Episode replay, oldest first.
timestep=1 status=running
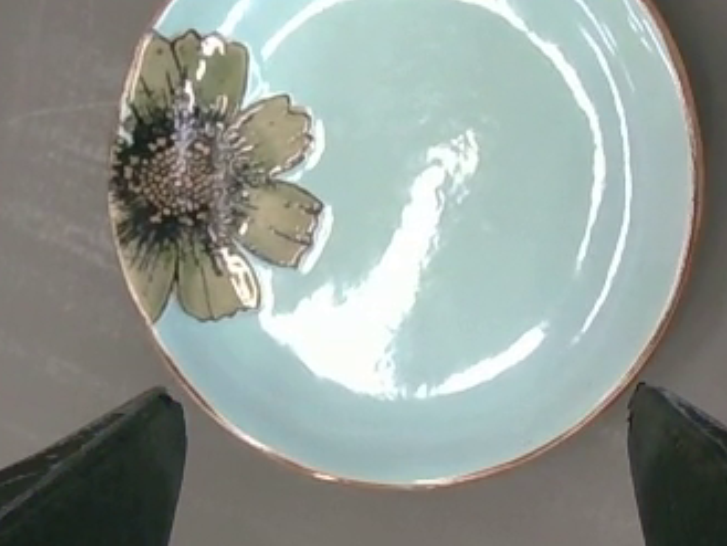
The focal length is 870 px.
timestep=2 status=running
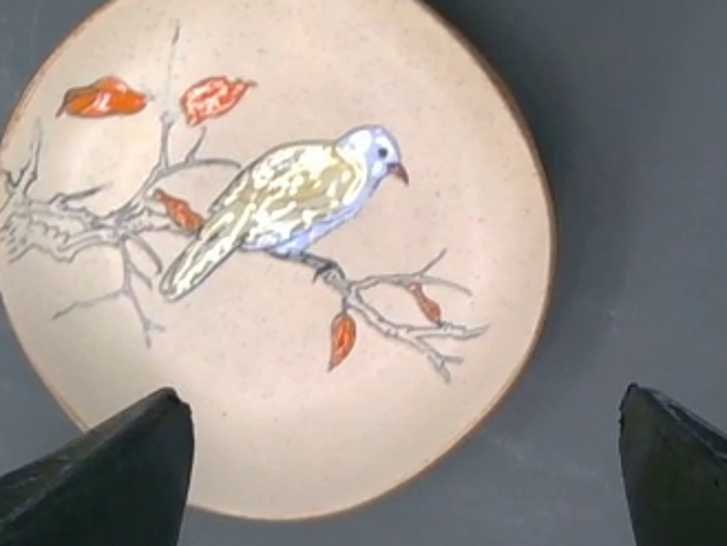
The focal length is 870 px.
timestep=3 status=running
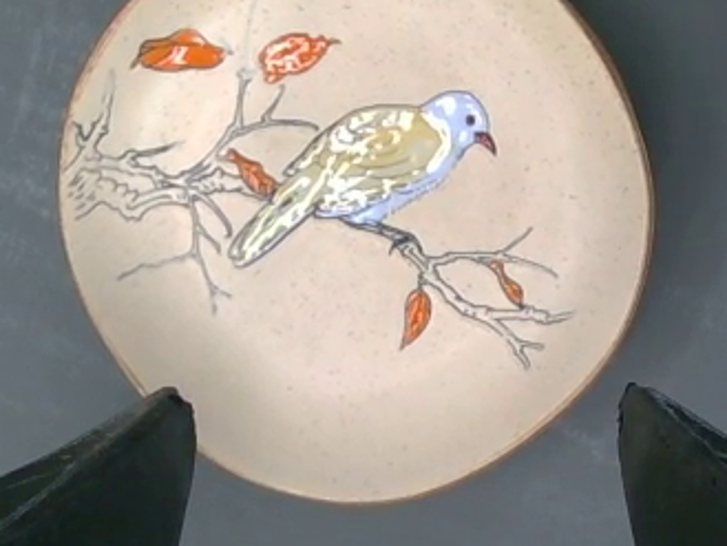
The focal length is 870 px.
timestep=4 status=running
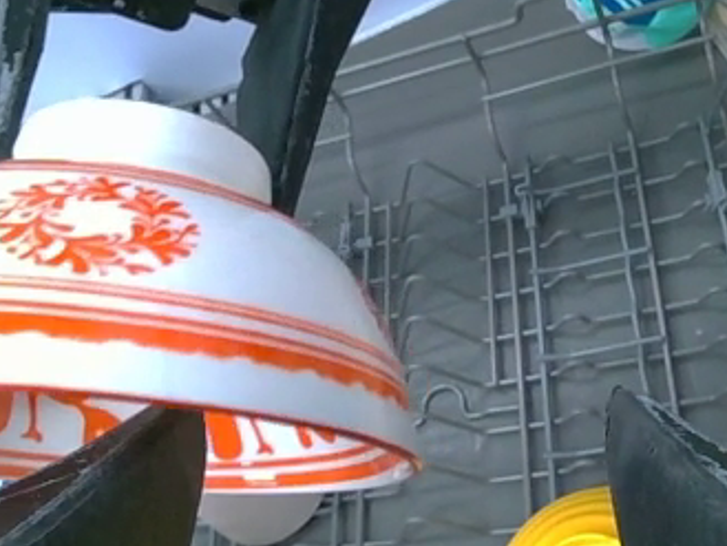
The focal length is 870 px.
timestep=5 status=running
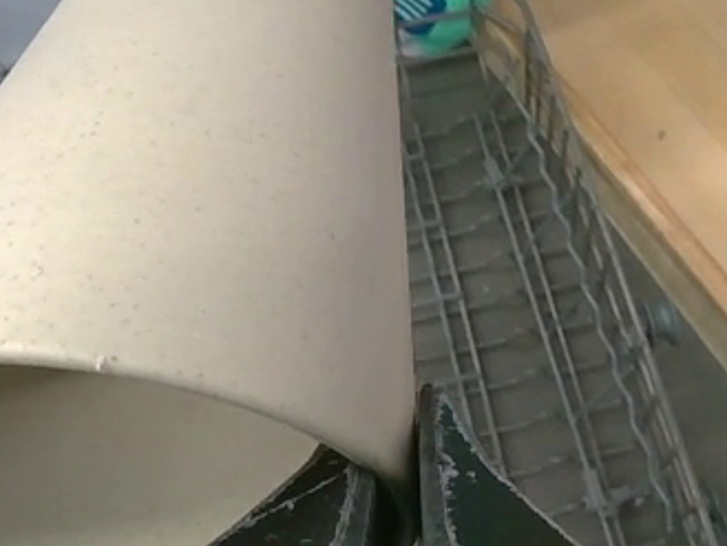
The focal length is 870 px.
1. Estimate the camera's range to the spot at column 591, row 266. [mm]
Somewhere near 576 mm.
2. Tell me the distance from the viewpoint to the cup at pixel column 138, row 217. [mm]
Maybe 105 mm.
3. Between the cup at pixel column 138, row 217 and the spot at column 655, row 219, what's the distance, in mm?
It comes to 473 mm.
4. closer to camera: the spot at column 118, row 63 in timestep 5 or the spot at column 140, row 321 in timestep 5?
The spot at column 140, row 321 in timestep 5.
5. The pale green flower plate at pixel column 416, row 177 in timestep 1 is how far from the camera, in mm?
Maybe 293 mm.
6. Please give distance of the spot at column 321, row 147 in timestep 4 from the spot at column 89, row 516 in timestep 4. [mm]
roughly 585 mm
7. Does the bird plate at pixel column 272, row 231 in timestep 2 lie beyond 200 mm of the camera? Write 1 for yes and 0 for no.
1
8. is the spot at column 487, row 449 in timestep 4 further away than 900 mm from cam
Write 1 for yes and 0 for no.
0
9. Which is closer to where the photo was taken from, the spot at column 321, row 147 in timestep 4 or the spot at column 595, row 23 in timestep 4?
The closer one is the spot at column 595, row 23 in timestep 4.
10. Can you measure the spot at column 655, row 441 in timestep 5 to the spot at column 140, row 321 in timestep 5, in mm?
Approximately 475 mm.
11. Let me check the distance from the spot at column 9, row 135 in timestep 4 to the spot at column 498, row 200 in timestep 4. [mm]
Approximately 436 mm.
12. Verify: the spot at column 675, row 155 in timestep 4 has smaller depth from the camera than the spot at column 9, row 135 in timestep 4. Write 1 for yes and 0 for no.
0
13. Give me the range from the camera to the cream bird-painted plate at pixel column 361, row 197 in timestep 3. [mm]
It's 304 mm away.
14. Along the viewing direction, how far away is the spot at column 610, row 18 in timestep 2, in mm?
That's 317 mm.
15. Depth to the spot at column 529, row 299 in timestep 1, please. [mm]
It's about 284 mm away.
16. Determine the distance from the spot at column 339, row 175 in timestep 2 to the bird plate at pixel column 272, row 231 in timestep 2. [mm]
approx 32 mm
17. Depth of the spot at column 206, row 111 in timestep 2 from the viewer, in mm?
Approximately 323 mm.
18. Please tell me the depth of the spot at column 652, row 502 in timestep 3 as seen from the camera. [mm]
Its depth is about 127 mm.
